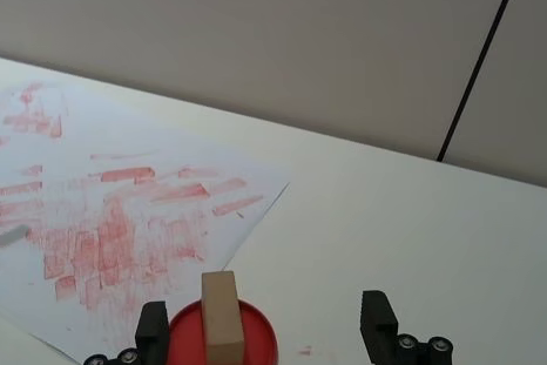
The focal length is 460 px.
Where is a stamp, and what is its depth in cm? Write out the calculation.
Position in the image: (220, 320)
Edge pixels: (204, 323), (241, 321)
Apparent span = √((241 - 204)² + (323 - 321)²) = 37 px
Physical span ≈ 1.9 cm
Depth = focal length × physical span / apparent span = 460 × 1.9 / 37 = 23.6 cm
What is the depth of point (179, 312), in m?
0.27
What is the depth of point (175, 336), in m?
0.26
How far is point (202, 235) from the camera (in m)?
0.33
